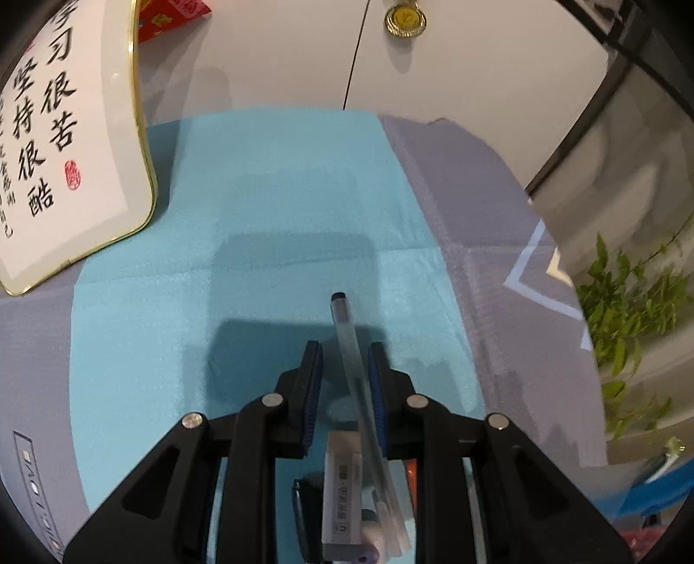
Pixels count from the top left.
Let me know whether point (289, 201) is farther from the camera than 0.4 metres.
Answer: No
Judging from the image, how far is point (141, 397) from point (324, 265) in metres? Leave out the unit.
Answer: 0.126
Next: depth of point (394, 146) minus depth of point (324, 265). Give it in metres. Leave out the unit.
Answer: 0.071
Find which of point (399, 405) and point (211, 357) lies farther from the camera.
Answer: point (211, 357)
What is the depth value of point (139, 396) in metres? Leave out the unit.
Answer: 0.096
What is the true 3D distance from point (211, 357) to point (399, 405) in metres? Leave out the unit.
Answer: 0.091
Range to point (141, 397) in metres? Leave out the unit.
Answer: 0.096
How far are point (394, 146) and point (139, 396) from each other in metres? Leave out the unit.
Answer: 0.268
